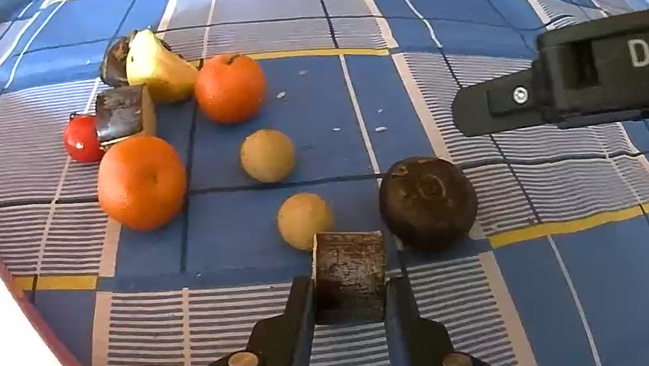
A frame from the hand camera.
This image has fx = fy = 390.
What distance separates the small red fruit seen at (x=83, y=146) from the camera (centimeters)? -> 16.4cm
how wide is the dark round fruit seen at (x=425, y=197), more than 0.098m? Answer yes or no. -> no
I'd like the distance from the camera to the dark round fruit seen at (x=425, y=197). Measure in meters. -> 0.160m
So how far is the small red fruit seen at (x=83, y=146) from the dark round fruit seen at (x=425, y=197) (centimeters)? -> 17.0cm
